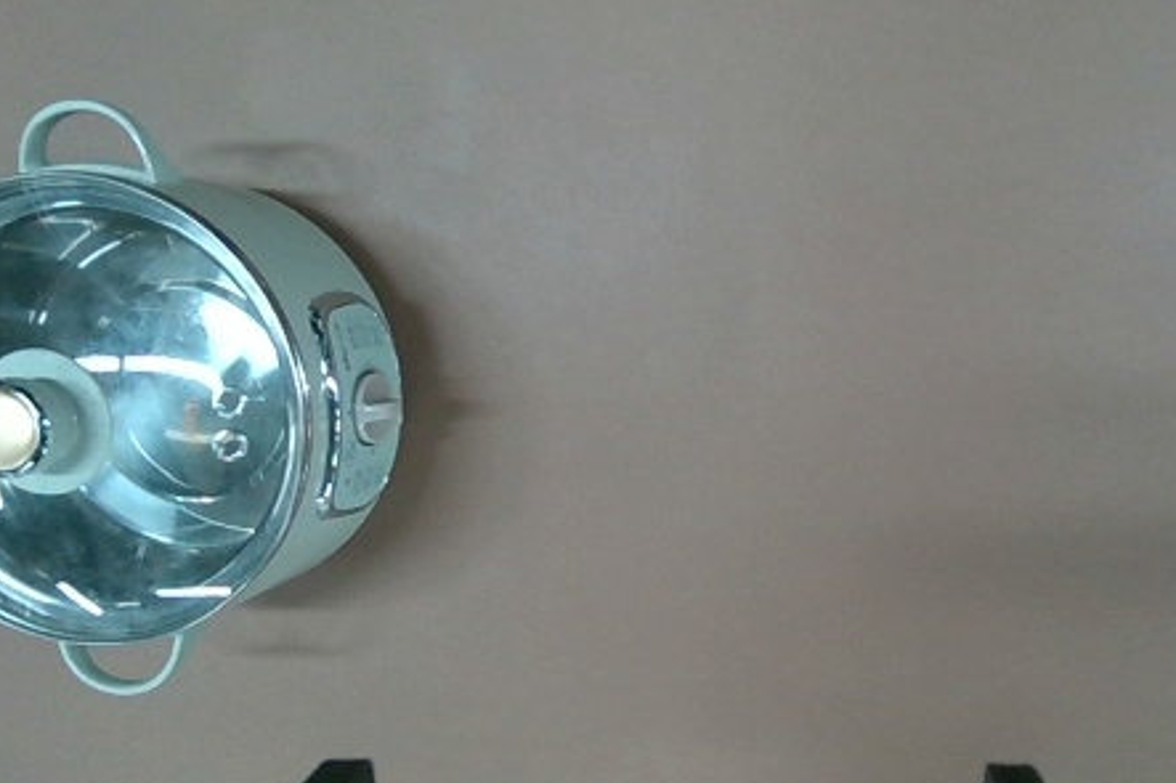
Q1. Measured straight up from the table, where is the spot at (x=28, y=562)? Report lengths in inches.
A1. 4.4

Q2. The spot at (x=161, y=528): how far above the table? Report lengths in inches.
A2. 2.8

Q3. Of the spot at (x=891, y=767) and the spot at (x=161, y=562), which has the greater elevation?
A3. spot at (x=161, y=562)

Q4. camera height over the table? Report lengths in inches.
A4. 24.6

